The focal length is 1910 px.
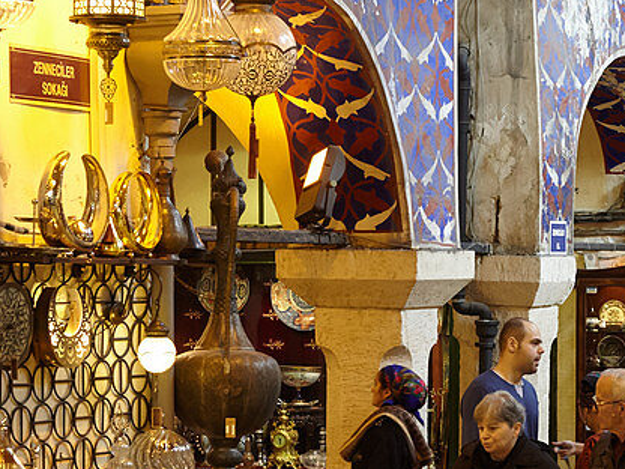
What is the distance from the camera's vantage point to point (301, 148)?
33.0 ft

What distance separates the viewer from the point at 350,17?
371 inches

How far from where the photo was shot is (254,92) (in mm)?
7401

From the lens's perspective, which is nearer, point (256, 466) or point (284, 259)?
point (284, 259)

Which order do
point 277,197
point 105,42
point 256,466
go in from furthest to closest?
1. point 256,466
2. point 277,197
3. point 105,42

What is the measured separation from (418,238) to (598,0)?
3010 mm

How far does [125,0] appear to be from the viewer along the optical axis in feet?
22.1

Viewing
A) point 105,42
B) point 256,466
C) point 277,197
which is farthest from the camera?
point 256,466

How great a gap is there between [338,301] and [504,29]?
7.19ft

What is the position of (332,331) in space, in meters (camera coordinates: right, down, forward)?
(0.11, 0.52, 10.40)

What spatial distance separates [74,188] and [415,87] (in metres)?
3.25

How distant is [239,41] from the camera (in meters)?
7.00

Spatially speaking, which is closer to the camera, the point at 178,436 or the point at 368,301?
the point at 178,436

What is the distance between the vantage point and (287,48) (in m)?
7.47

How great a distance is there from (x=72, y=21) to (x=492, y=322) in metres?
5.34

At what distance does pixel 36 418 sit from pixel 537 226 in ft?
16.2

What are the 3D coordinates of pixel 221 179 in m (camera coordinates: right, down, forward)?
(-0.35, -0.21, 7.44)

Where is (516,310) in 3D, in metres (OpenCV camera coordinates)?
(1.24, 0.46, 11.60)

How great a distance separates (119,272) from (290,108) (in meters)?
2.66

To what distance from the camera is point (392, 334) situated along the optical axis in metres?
10.2

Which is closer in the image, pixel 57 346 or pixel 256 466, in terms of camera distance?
pixel 57 346

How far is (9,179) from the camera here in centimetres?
695

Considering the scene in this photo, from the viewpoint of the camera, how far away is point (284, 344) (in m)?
14.5
